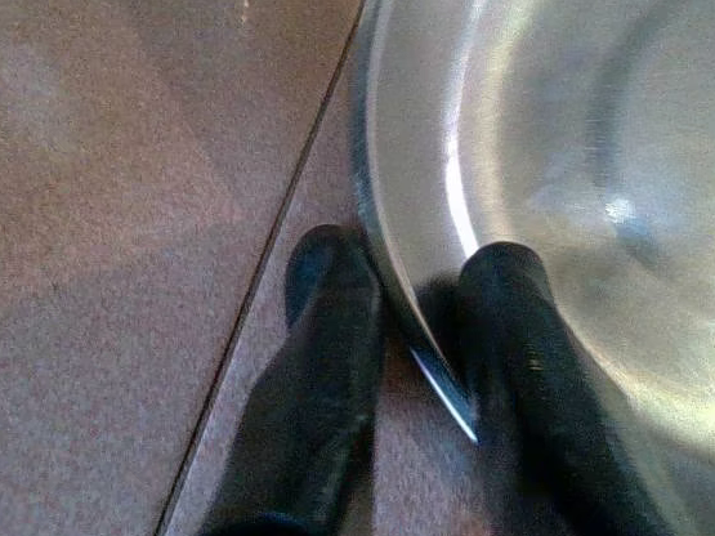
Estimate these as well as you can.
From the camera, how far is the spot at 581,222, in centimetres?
11.0

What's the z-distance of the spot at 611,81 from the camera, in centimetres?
11.5

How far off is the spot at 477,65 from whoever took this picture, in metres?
0.118

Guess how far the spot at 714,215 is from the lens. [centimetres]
10.6

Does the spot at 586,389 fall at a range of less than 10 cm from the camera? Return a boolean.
True

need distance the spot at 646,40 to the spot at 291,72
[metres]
0.089

